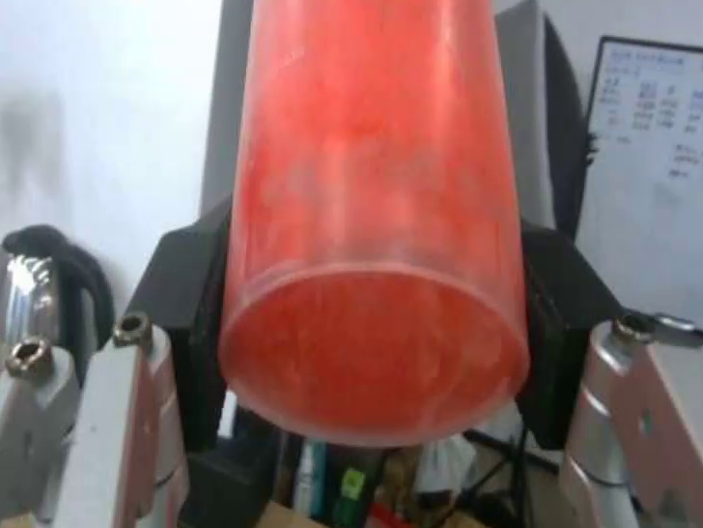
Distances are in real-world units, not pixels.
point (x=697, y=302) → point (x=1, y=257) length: 2.49 meters
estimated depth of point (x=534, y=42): 1.27 meters
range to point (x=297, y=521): 0.71 meters
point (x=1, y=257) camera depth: 0.63 meters
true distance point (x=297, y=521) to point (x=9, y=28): 0.77 meters
